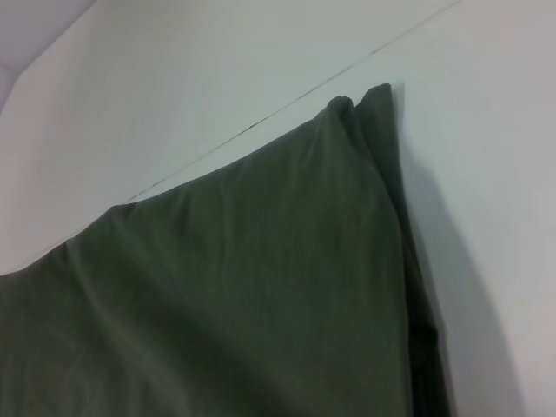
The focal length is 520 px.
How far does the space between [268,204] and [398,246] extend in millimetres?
107

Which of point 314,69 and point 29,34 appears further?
point 29,34

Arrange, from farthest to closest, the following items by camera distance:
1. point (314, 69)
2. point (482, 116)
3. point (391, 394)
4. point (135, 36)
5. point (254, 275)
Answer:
point (135, 36) > point (314, 69) > point (254, 275) > point (482, 116) > point (391, 394)

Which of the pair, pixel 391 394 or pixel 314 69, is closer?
pixel 391 394

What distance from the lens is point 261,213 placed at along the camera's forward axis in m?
0.342

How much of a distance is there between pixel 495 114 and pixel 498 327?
113mm

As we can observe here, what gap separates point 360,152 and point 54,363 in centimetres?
29.3

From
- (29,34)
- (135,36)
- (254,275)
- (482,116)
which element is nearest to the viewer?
(482,116)

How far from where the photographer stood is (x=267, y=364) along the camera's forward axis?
0.920ft

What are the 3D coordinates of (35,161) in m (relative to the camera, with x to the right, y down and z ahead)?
(-0.353, -0.071, 0.757)

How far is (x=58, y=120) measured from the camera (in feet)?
2.560

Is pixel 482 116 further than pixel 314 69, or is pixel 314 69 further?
pixel 314 69

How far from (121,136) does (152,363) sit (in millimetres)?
324

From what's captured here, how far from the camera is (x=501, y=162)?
255 millimetres

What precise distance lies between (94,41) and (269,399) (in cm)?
77.0

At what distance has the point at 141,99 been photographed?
23.97 inches

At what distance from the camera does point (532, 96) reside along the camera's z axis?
262 mm

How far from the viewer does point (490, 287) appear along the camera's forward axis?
0.228 metres

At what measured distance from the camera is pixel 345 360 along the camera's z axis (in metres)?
0.251

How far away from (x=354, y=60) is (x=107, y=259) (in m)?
0.255

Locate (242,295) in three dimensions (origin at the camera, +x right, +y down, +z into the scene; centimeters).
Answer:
(-2.4, 5.1, 31.5)

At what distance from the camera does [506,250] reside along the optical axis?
0.759 ft

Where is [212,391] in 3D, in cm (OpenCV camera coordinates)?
(-3.9, 10.0, 29.5)
